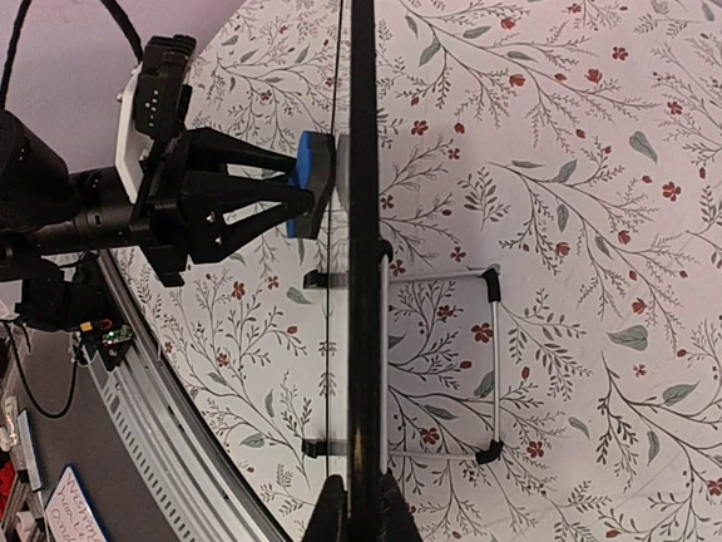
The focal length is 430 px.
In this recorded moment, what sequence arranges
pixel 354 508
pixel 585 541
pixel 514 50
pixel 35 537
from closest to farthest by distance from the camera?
pixel 354 508 < pixel 585 541 < pixel 514 50 < pixel 35 537

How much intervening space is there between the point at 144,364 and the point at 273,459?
0.740 ft

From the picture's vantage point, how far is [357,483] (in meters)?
0.071

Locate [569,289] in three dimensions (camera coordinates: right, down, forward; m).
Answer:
(0.164, 0.014, 0.309)

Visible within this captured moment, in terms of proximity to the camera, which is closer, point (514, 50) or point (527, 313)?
point (527, 313)

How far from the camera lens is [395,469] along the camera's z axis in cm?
34.0

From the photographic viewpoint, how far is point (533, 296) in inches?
12.63

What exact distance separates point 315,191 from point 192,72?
45.7 cm

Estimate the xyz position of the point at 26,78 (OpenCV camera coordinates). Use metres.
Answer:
(-0.485, -0.281, 0.445)

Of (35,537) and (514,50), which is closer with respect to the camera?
(514,50)

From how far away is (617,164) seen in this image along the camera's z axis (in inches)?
12.05

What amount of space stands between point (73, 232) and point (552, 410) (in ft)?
1.213

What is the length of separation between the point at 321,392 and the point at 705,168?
1.298 feet

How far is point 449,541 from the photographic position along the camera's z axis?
0.309 meters

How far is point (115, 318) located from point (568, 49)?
25.02 inches

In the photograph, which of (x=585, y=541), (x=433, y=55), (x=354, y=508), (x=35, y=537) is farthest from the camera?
(x=35, y=537)

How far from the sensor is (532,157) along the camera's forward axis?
0.339 m

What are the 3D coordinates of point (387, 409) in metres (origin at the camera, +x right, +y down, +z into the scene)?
(0.023, 0.119, 0.354)

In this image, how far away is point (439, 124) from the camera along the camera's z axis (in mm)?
380

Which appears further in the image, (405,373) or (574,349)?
(405,373)

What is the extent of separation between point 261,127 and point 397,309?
0.273 m

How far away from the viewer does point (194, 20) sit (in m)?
0.566

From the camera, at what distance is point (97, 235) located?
242 mm
